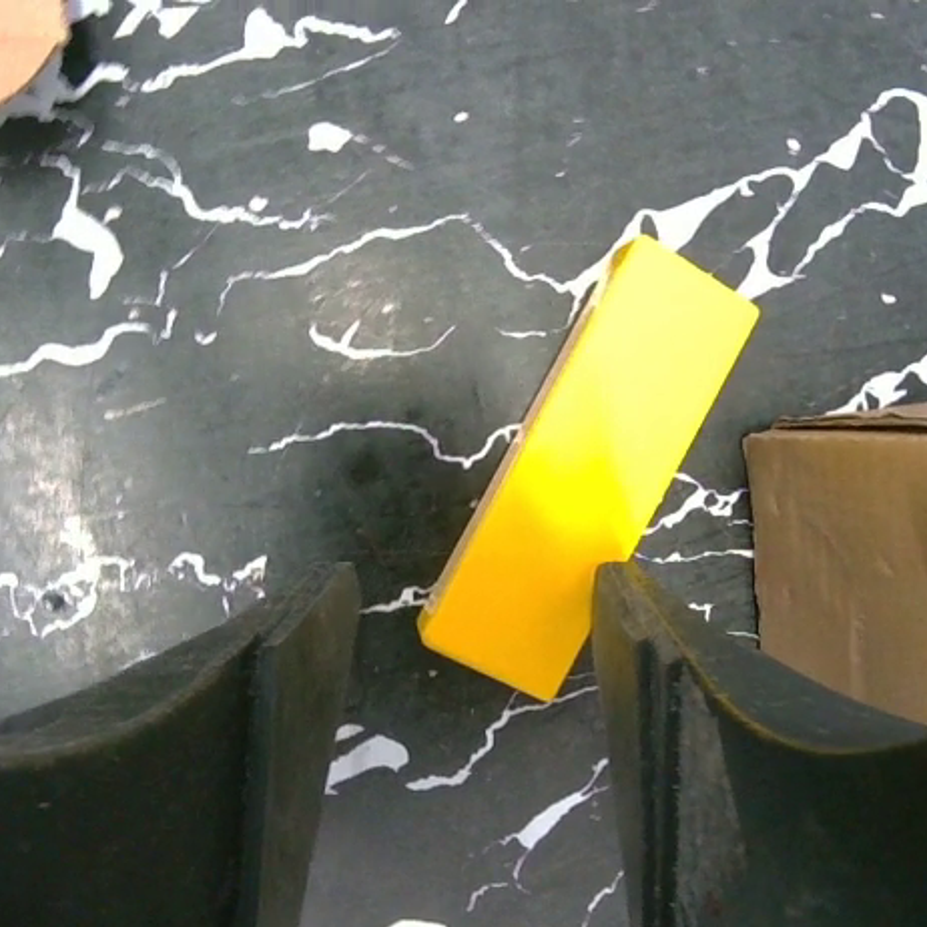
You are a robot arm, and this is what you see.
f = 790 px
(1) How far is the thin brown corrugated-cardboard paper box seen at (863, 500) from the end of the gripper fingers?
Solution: I'd put it at 7.2 centimetres.
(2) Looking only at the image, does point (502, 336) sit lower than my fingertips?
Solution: No.
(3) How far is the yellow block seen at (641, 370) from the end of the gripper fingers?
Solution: I'd put it at 5.0 centimetres.
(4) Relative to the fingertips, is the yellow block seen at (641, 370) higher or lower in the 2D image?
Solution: In the 2D image, the yellow block seen at (641, 370) appears higher than the fingertips.
